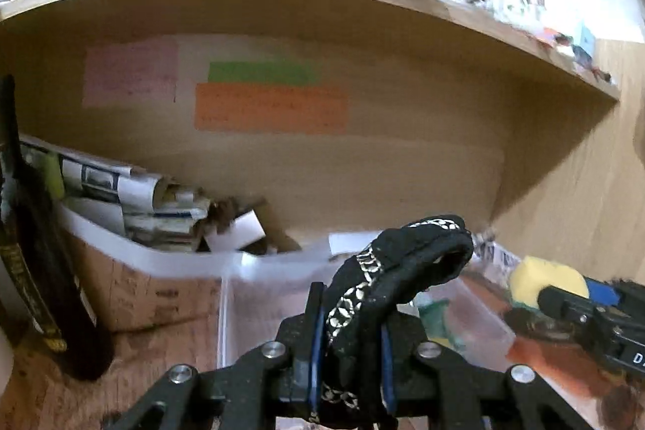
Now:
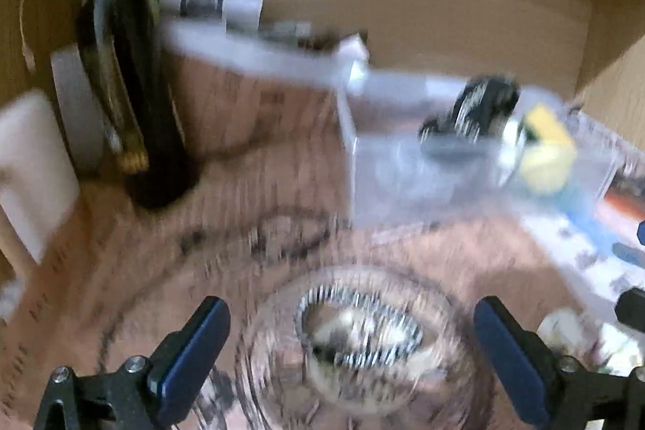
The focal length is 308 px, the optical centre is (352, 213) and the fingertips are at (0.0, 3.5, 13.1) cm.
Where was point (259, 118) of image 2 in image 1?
[158, 309]
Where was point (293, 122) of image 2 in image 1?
[190, 310]
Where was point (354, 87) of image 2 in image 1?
[246, 273]
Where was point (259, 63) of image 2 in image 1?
[150, 265]
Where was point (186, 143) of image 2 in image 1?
[98, 322]
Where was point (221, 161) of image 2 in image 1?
[130, 337]
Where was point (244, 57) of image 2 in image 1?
[136, 259]
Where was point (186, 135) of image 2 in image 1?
[97, 316]
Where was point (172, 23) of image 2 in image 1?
[73, 208]
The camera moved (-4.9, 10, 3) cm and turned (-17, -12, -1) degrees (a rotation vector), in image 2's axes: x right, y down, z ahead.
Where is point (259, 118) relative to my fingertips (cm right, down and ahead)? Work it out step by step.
Same point in image 1: (158, 309)
Lens distortion: too large to triangulate
Depth by eye ≈ 27.7 cm
Right of the camera ≈ -9.0 cm
Down from the camera ≈ -9.2 cm
Offset = (right, down, depth) - fingertips = (-9.0, -9.2, 27.7) - (0.0, 3.5, 13.1) = (-9.0, -12.7, 14.6) cm
Between the fingers? no
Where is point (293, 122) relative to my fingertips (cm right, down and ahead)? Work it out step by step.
Same point in image 1: (190, 310)
Lens distortion: too large to triangulate
Depth by eye ≈ 30.0 cm
Right of the camera ≈ -6.1 cm
Down from the camera ≈ -9.3 cm
Offset = (right, down, depth) - fingertips = (-6.1, -9.3, 30.0) - (0.0, 3.5, 13.1) = (-6.1, -12.8, 16.9) cm
Between the fingers? no
